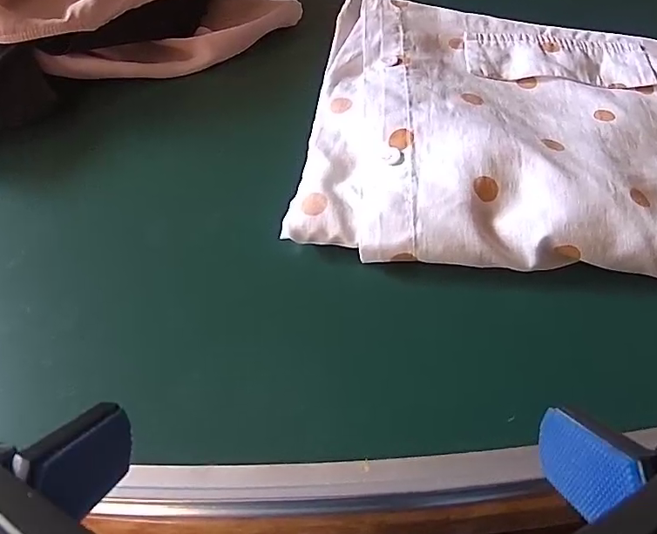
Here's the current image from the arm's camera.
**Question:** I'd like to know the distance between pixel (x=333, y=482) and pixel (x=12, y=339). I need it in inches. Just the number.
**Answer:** 6.6

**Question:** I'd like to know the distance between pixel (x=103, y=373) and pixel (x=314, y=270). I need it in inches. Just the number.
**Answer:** 4.3

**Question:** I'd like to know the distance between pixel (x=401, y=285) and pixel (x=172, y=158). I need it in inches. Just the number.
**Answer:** 6.2

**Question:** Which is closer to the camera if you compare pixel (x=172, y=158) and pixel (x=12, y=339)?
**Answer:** pixel (x=12, y=339)

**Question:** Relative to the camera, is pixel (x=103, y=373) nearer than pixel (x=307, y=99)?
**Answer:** yes

